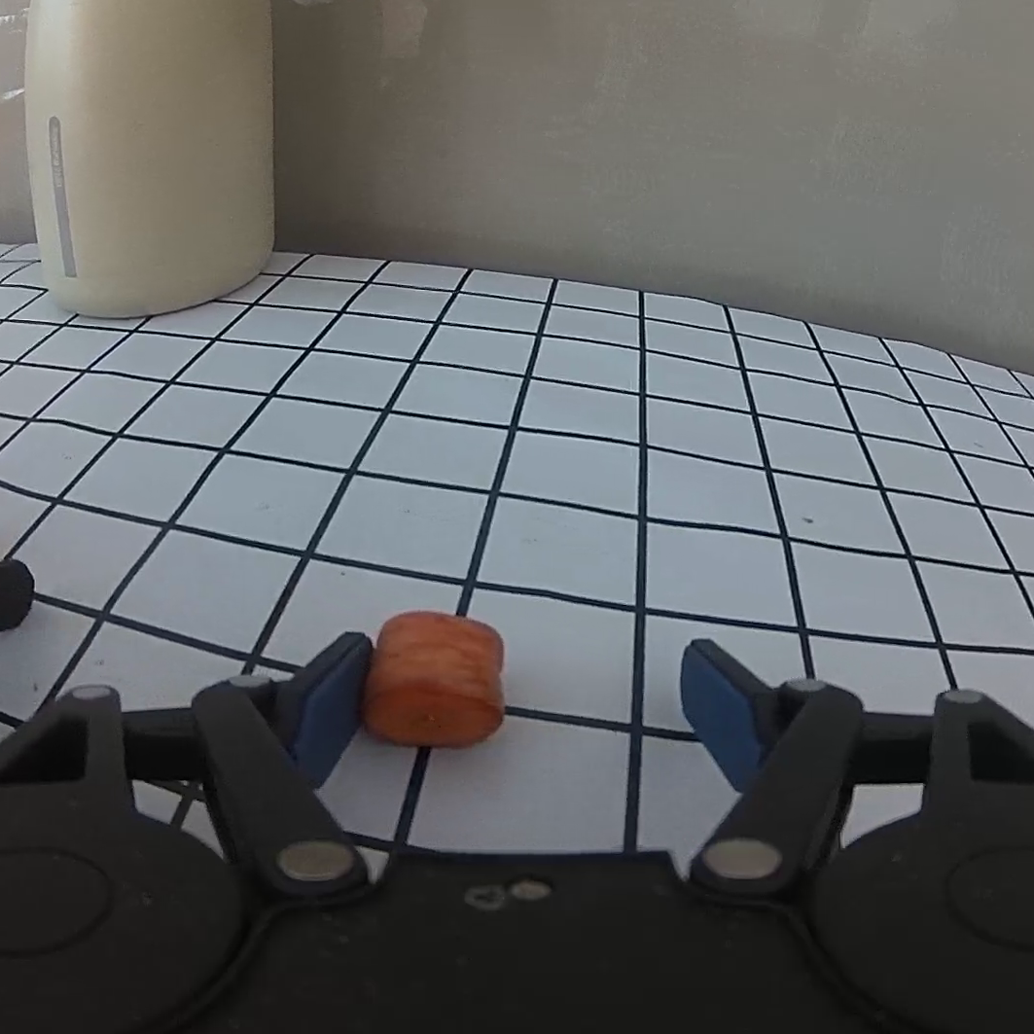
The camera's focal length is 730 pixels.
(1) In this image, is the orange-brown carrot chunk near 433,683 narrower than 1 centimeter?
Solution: No.
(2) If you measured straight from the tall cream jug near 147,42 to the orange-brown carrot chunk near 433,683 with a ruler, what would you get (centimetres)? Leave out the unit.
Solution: 29.2
